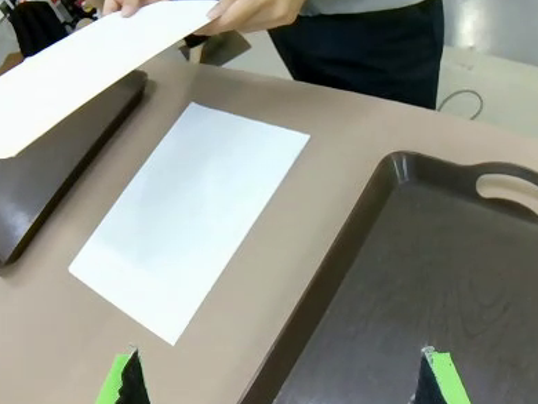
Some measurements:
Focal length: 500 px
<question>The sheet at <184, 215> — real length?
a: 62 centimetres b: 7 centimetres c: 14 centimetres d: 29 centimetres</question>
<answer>d</answer>
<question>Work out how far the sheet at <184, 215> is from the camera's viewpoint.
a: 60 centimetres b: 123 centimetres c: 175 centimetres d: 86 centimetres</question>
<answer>a</answer>
